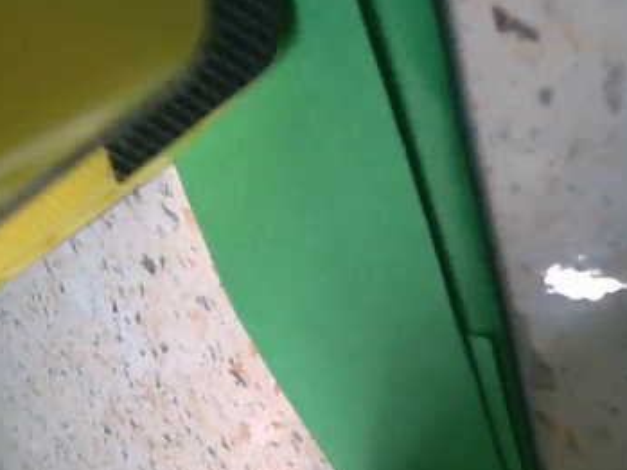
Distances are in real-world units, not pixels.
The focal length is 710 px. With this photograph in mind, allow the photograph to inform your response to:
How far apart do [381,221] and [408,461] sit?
1.12 inches

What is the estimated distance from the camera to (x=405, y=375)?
0.07 meters

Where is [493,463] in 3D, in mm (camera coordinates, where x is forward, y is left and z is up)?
(65, -17, -22)

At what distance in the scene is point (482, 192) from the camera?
5.9 cm

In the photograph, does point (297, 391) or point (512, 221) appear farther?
point (297, 391)

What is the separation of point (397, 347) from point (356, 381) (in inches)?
0.40

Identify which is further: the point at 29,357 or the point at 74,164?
the point at 29,357

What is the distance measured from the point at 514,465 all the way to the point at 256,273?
39mm

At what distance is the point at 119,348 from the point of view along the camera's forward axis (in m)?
0.14

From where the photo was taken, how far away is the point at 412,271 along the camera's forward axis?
65 millimetres

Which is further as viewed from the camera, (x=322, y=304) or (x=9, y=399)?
(x=9, y=399)

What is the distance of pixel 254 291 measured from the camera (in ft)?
0.29

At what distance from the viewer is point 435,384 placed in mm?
67

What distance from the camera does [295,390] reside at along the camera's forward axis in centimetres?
9.0

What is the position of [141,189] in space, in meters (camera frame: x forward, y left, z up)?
(0.108, 0.025, 0.006)

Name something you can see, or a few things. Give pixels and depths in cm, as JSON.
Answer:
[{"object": "paper plane", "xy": [327, 293], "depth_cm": 7.6}]

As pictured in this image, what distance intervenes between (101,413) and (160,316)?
0.201ft

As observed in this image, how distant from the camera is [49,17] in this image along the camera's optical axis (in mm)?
38
